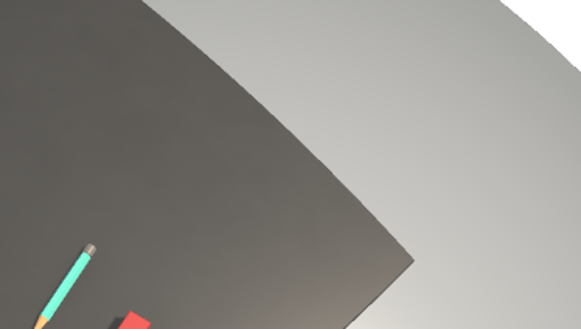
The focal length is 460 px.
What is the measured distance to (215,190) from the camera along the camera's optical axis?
47.5cm

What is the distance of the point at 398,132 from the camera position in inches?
83.07

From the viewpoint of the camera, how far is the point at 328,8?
266.9 cm

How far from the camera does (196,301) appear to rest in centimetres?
39.1

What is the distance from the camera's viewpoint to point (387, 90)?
2.298 metres

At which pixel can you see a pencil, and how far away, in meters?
(64, 287), 0.347 meters

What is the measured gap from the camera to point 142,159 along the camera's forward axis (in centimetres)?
47.0

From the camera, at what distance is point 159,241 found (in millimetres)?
416

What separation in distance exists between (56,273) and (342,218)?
0.992 ft

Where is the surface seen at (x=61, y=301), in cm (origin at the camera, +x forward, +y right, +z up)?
(34.3, -19.2, -11.5)

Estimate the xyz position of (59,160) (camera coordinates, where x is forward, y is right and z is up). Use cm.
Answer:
(43.6, -23.7, 0.8)

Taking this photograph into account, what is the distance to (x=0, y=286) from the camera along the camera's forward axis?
33.5 centimetres
